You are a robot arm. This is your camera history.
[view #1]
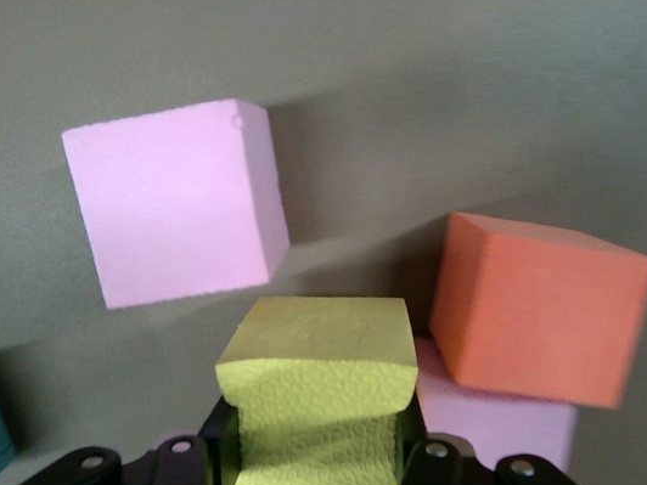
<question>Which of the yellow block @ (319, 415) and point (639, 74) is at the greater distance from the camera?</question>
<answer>point (639, 74)</answer>
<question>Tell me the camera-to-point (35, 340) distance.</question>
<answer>24.0 cm</answer>
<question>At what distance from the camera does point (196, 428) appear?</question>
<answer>24.7 cm</answer>
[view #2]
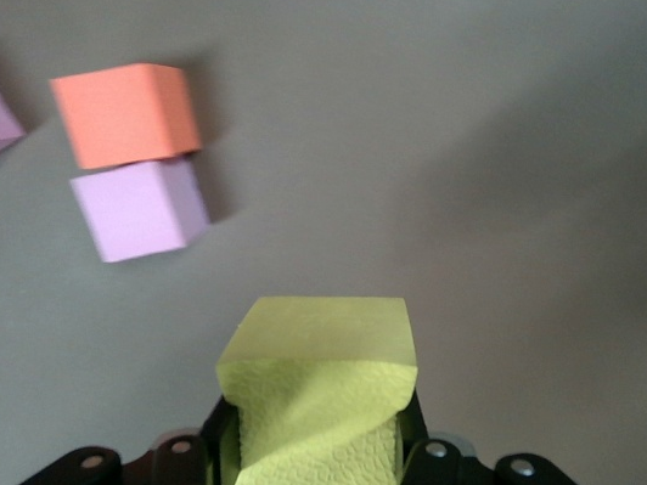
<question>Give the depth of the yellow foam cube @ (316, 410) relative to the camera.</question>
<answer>13.8 cm</answer>
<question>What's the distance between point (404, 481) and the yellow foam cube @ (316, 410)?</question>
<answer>4.3 cm</answer>
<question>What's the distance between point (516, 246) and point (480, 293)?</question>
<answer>4.8 cm</answer>
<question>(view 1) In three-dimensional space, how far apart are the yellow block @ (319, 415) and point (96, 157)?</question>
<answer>11.1 cm</answer>
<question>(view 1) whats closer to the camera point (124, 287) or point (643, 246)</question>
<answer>point (124, 287)</answer>
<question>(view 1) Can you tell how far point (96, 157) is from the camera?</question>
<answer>16.1 cm</answer>
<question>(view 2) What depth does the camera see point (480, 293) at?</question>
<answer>39.1 cm</answer>
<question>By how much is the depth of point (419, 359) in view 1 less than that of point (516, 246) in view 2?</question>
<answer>16.7 cm</answer>
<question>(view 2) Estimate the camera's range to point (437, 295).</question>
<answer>39.5 cm</answer>
